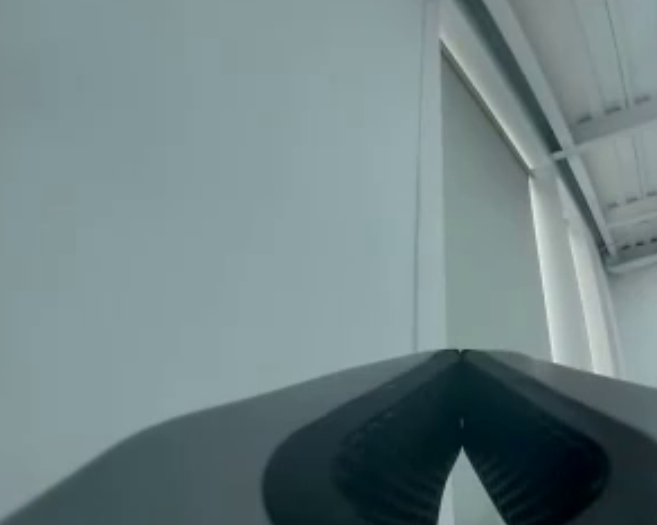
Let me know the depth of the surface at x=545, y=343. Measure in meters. 1.610 m.
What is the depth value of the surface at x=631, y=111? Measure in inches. 62.4 in.
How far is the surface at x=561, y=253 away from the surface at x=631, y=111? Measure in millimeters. 1234 mm.
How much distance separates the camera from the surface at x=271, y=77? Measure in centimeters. 43.0 cm.
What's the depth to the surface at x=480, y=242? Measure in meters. 1.230 m.
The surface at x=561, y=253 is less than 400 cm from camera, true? Yes.
